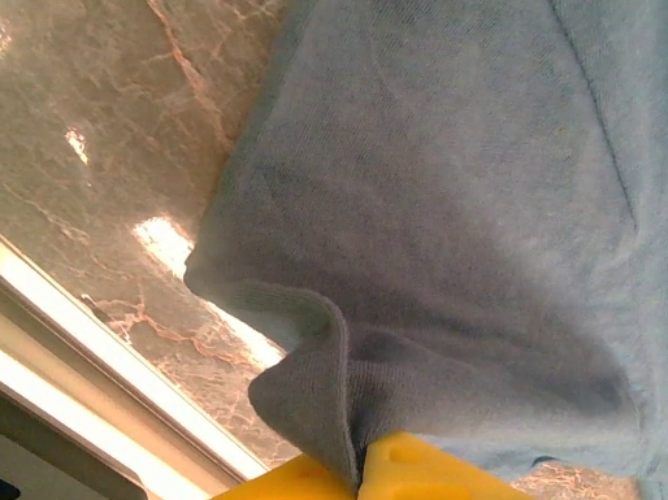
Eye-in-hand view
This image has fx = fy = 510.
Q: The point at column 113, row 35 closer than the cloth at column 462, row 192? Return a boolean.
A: true
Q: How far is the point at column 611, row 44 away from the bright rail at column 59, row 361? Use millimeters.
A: 151 mm
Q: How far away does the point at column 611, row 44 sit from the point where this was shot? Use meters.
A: 0.117 m
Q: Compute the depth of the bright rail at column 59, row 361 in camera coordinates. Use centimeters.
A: 12.4 cm
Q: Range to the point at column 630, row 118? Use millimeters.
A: 127 mm
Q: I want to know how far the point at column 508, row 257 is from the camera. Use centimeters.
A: 14.0 cm
